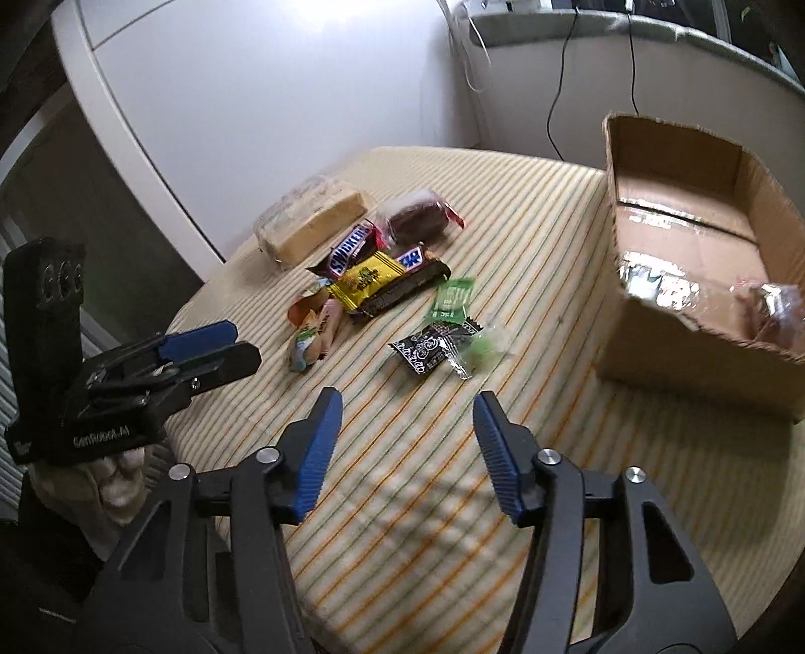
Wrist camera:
What is the true length of the yellow packet near column 373, row 273, not its size in pixels?
A. 14.9 cm
B. 8.3 cm
C. 2.6 cm
D. 4.6 cm
D
Which is the more faraway one, the yellow striped cloth near column 406, row 557 or the small black packet near column 420, row 348?
A. the small black packet
B. the yellow striped cloth
A
What's the range from the camera to the yellow packet near column 373, row 273?
A. 20.0 cm
B. 8.3 cm
C. 31.1 cm
D. 12.9 cm
A
